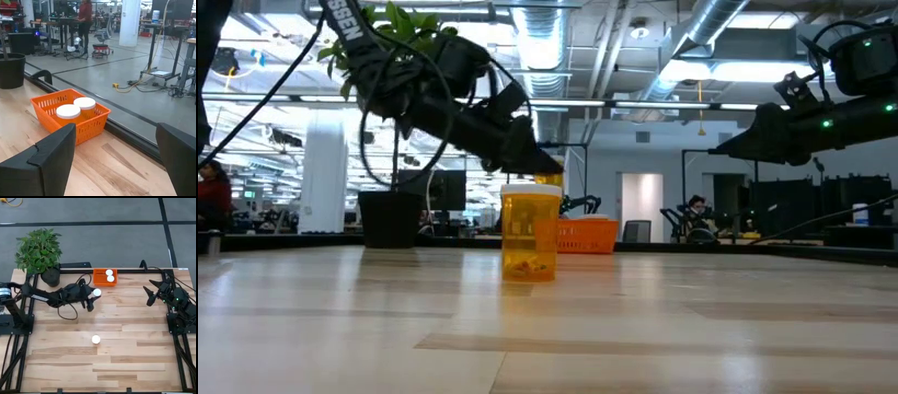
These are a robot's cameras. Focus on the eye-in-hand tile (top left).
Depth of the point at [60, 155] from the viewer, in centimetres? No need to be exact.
Around 8 centimetres.
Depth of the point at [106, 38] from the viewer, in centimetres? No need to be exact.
Around 532 centimetres.
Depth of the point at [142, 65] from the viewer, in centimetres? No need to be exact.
Around 406 centimetres.
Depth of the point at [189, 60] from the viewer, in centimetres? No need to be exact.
Around 259 centimetres.
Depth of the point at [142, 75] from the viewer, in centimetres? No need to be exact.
Around 344 centimetres.
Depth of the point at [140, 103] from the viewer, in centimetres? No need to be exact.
Around 241 centimetres.
